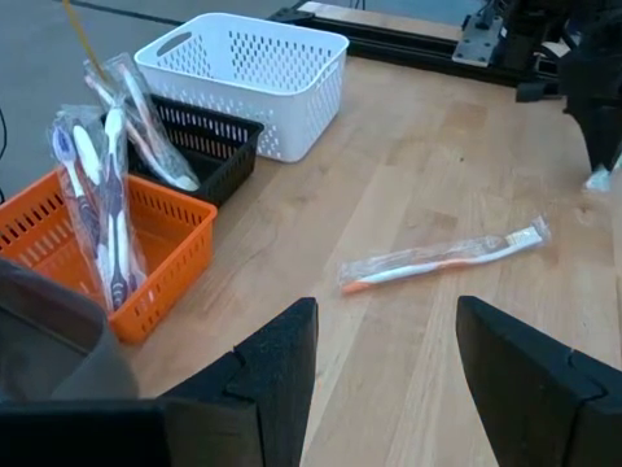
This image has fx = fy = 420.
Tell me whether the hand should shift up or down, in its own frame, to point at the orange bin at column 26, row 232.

Shift down.

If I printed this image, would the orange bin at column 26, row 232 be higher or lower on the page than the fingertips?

In the image, the orange bin at column 26, row 232 appears higher than the fingertips.

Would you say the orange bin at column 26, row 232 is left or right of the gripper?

Left, that's it.

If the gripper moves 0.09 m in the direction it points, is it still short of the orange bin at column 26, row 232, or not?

Yes

